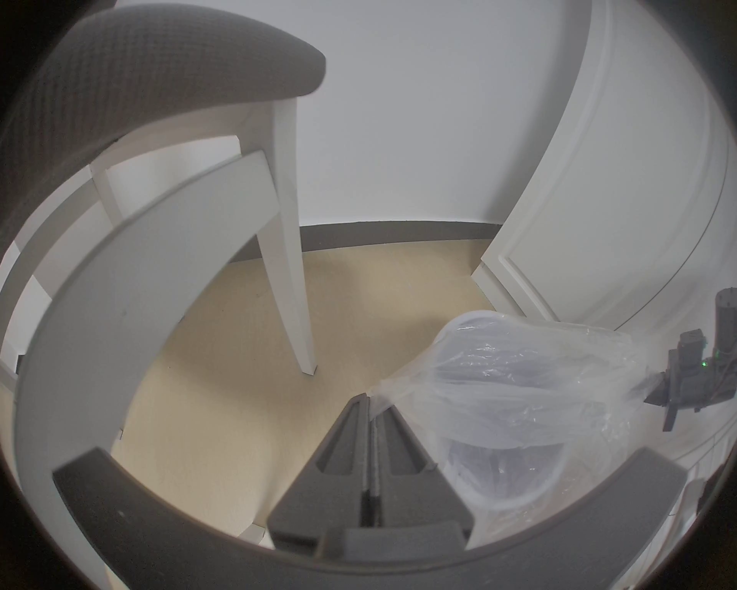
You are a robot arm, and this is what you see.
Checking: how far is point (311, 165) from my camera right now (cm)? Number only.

40.4

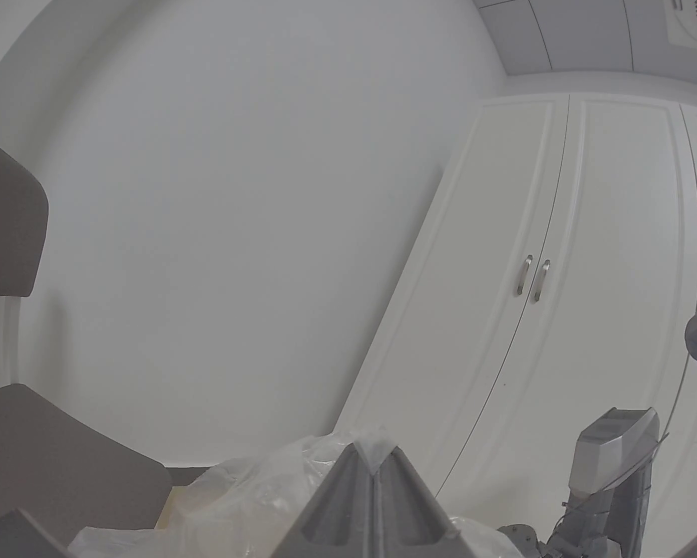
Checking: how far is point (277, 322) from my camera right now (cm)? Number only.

81.3

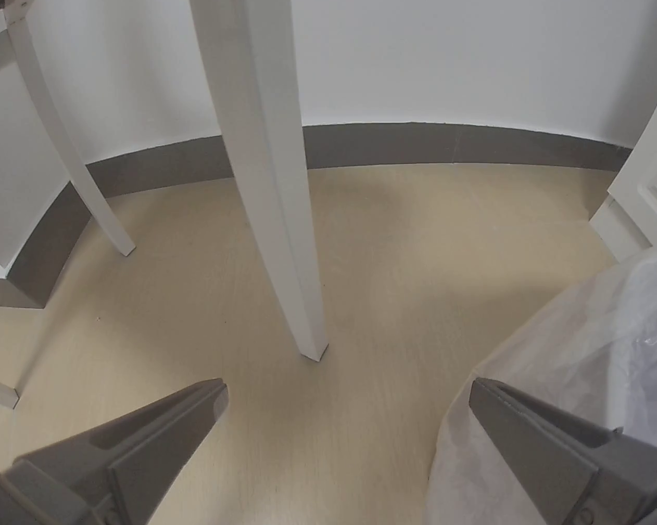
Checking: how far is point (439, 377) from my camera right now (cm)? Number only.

27.7

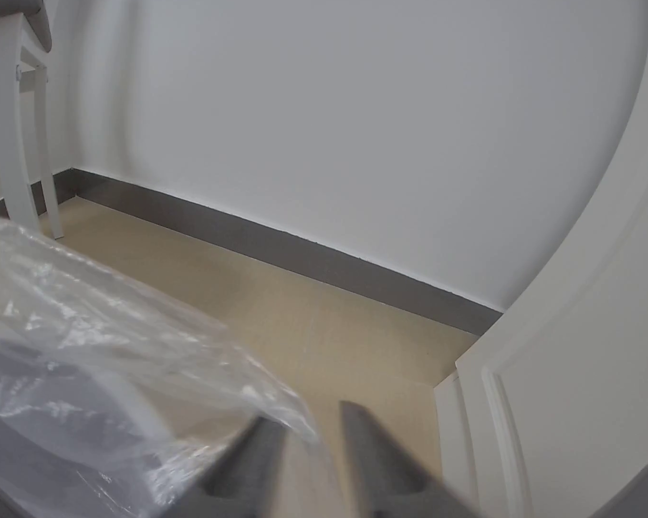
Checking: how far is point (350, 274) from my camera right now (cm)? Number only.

55.5

